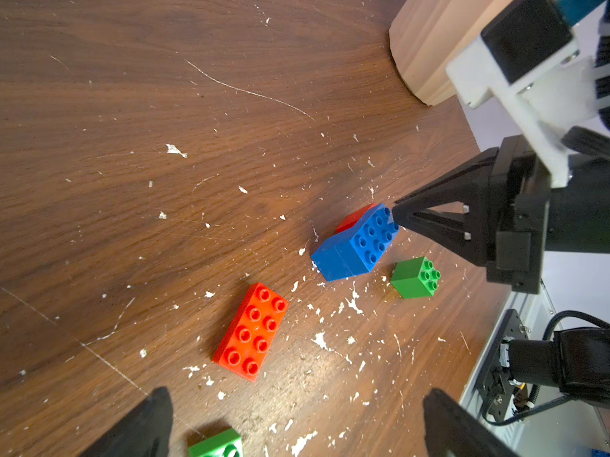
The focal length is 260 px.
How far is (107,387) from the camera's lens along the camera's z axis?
5.84 inches

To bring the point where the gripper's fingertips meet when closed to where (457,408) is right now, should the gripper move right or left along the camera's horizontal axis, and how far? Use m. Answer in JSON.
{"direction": "right", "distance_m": 0.051}

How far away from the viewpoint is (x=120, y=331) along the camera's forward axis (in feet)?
0.521

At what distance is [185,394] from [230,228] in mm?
120

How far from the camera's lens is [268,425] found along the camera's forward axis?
19.7cm

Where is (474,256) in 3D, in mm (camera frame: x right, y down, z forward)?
(123, 19, 191)

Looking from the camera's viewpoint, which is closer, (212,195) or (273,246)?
(212,195)

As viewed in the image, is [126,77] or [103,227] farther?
[126,77]

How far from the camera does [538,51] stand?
0.129m

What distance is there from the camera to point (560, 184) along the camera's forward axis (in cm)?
15.4

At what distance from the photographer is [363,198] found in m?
0.326

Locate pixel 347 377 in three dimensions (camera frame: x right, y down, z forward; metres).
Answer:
(0.042, 0.139, 0.249)

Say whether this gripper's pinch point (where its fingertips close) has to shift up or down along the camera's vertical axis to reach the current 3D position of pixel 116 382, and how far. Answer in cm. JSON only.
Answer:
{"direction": "down", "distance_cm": 3.5}

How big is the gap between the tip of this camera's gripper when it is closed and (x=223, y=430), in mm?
132

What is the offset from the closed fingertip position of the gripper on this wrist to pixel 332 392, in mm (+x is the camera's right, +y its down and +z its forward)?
(29, 90, 143)

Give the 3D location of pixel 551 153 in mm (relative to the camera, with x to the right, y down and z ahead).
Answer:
(132, -38, 146)

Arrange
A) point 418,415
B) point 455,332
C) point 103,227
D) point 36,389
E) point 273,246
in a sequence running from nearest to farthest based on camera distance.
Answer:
point 36,389, point 103,227, point 273,246, point 418,415, point 455,332

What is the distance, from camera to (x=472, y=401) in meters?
0.358

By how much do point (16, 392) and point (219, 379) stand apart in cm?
11.1

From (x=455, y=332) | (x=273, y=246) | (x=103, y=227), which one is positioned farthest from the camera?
(x=455, y=332)

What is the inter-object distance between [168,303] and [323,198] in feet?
0.594

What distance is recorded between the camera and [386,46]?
44.2cm

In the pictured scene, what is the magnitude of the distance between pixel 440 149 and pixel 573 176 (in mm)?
347

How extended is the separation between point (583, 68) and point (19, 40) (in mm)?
324

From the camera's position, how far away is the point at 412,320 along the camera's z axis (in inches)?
12.81

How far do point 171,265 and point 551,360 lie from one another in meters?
0.498

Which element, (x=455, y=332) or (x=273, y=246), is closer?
(x=273, y=246)
